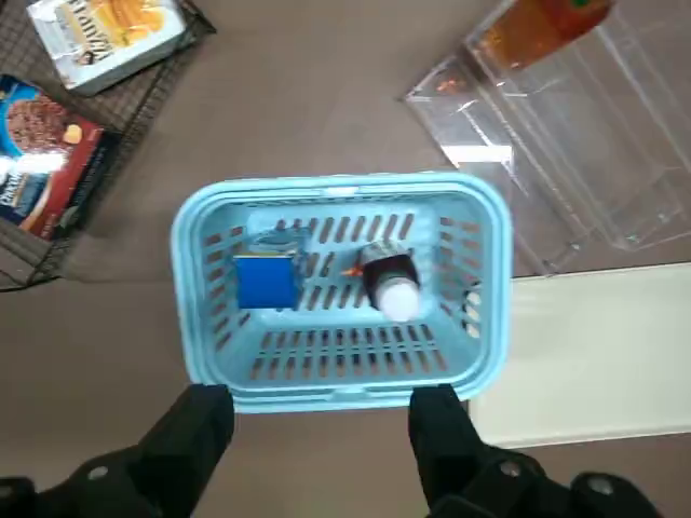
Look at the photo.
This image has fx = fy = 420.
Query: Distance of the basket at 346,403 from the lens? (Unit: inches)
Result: roughly 16.6 in
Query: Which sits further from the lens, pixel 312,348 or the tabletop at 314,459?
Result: the tabletop at 314,459
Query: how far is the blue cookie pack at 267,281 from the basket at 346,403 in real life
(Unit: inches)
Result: roughly 5.8 in
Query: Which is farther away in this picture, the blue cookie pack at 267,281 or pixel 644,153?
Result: pixel 644,153
